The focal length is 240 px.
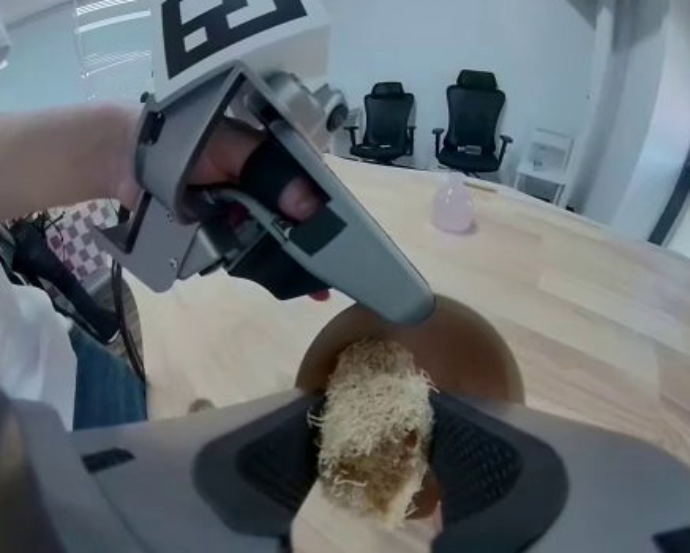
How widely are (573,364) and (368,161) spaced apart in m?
2.34

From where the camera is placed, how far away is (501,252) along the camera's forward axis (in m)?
0.32

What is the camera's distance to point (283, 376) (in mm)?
230

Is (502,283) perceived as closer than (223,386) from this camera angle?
No

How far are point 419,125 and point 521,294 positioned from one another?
248.7 centimetres

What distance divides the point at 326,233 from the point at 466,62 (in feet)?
8.45

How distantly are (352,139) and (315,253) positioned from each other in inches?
97.22

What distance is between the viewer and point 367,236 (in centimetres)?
8.9

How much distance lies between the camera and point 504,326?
0.23 metres

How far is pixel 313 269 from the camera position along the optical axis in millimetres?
97

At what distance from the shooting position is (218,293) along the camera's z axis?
1.127ft

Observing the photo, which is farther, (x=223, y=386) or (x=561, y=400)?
(x=223, y=386)

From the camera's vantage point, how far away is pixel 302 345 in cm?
25.6

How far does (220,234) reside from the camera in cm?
11.4

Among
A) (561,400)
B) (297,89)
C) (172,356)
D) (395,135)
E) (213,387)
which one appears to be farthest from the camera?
(395,135)

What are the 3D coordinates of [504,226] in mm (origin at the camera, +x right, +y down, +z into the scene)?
(291, -93, 371)

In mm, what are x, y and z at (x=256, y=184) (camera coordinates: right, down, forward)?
(-36, -36, 90)
